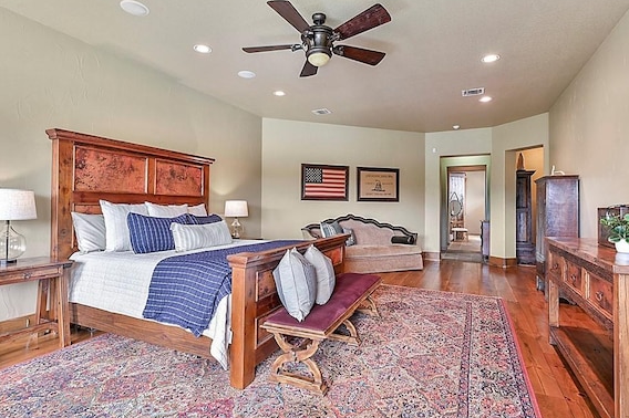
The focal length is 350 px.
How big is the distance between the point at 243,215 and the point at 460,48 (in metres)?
3.48

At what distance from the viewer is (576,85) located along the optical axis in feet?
14.0

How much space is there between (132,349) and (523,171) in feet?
23.4

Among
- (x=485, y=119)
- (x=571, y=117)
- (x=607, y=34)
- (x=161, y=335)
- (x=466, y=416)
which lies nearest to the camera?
(x=466, y=416)

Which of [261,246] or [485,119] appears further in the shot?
[485,119]

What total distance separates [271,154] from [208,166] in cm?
173

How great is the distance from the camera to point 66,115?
11.1 ft

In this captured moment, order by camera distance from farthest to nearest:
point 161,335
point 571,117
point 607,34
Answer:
point 571,117, point 607,34, point 161,335

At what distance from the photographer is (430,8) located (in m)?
2.79

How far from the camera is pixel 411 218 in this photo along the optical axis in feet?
24.6

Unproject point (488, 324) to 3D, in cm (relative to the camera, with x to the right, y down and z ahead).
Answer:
(170, 113, 341)

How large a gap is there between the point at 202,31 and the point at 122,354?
9.34ft

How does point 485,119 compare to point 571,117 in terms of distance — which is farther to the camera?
point 485,119

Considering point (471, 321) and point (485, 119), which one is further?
point (485, 119)

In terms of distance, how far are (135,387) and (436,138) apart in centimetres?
703

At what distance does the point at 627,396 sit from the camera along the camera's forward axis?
1.57 metres

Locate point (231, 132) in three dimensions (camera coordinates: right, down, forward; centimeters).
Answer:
(-134, -125, 563)

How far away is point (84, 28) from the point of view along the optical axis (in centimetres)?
318

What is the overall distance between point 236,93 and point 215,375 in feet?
12.7

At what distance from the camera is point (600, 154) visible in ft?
11.6

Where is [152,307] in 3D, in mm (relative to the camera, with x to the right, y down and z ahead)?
(-1163, 709, 2475)

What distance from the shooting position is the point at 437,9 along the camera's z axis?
110 inches

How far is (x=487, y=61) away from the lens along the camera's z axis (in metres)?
3.80
